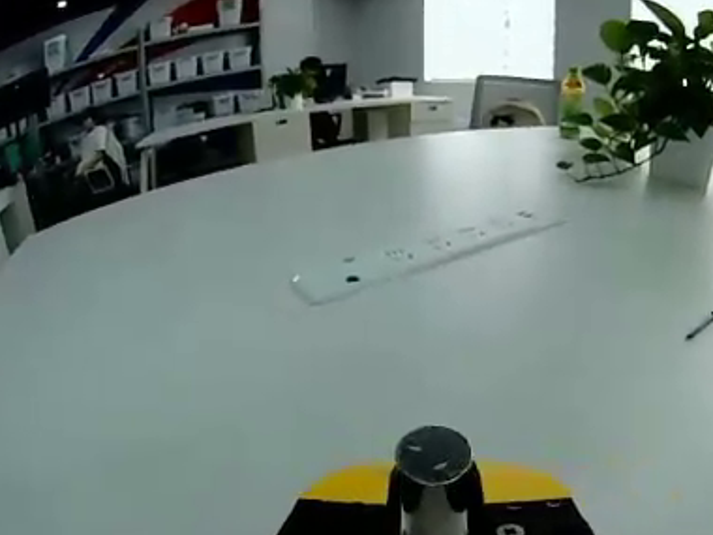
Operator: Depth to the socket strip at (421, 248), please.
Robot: ~13.8 inches
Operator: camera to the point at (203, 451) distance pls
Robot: ~6.8 inches
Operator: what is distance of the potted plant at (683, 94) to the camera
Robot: ~17.5 inches
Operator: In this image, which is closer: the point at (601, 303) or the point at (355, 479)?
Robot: the point at (355, 479)
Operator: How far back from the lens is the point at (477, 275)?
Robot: ~11.9 inches
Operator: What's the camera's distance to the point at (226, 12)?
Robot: ~155.3 inches
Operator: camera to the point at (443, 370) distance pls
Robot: ~8.2 inches
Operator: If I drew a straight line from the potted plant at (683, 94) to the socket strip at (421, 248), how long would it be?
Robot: ~21.9 inches
